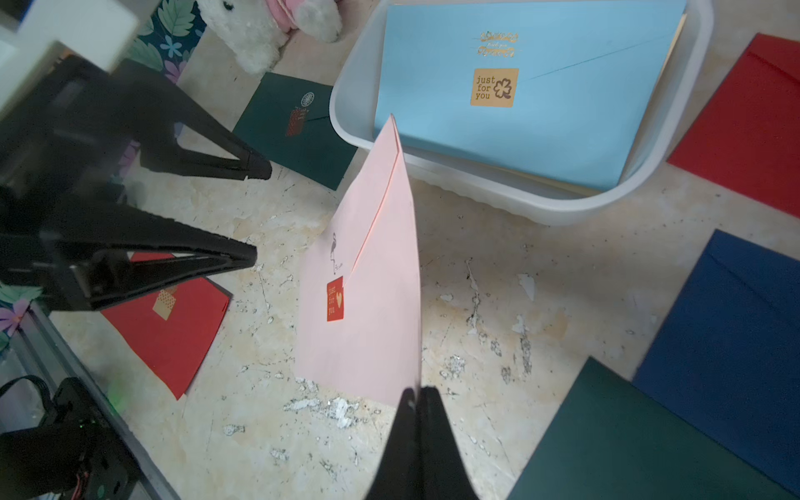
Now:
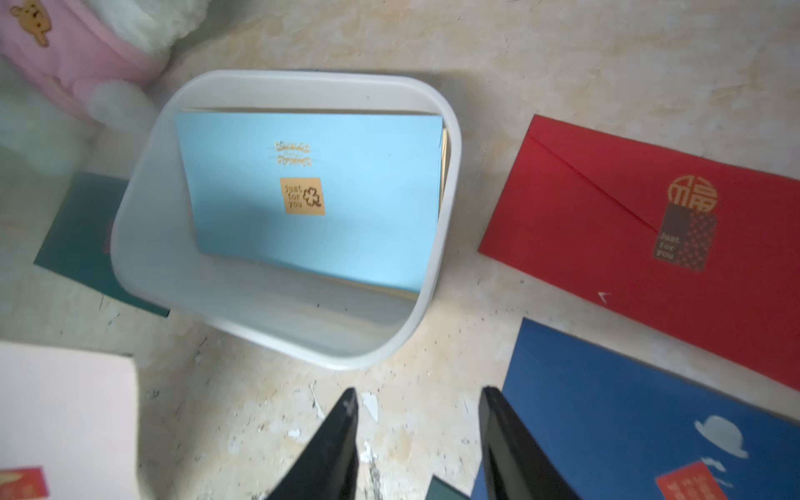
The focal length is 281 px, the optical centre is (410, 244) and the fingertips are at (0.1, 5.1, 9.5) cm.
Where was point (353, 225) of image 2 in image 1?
[541, 118]
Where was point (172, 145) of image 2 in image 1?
[377, 38]
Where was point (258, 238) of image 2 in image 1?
[436, 126]
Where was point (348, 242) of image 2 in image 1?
[531, 134]
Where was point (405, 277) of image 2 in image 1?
[585, 171]
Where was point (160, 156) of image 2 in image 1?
[365, 48]
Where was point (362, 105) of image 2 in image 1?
out of view
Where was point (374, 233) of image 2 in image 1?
[563, 127]
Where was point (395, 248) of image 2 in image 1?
[583, 140]
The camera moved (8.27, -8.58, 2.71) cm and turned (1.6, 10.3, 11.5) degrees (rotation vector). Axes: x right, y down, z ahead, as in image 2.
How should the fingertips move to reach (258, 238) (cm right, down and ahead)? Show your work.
In image 1: (436, 126)
Lens distortion: small
Without the rotation = (436, 126) rotated by (-1.6, -10.3, -11.5) degrees = (362, 137)
Parallax in x = 362 − 258 = 104 px
Pixels from centre = 362 − 410 = -48 px
Depth = (focal length × move right − pixels from centre × move ahead) ÷ parallax = (281 × 8.27 − (-48) × 2.71) ÷ 104 = (2323.87 − (-130.08)) ÷ 104 = 2453.95 ÷ 104 = 23.6 cm
Right of the camera = (x − centre x) × depth ÷ focal length = (258 − 410) × 23.6 ÷ 281 = -12.8 cm
Down from the camera = (y − centre y) × depth ÷ focal length = (238 − 244) × 23.6 ÷ 281 = -0.5 cm
From the fingertips = (right, down, depth) − fingertips = (-12.8, -0.5, 23.6) − (0.1, 5.1, 9.5) = (-12.9, -5.6, 14.1) cm
Between the fingers? no
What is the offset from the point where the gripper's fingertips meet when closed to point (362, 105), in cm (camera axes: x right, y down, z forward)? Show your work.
In image 1: out of view, so can't triangulate
Depth ≈ 19.5 cm
Right of the camera ≈ -3.3 cm
Down from the camera ≈ -9.0 cm
From the fingertips = (right, down, depth) − fingertips = (-3.3, -9.0, 19.5) − (0.1, 5.1, 9.5) = (-3.4, -14.1, 10.0) cm
Between the fingers? no
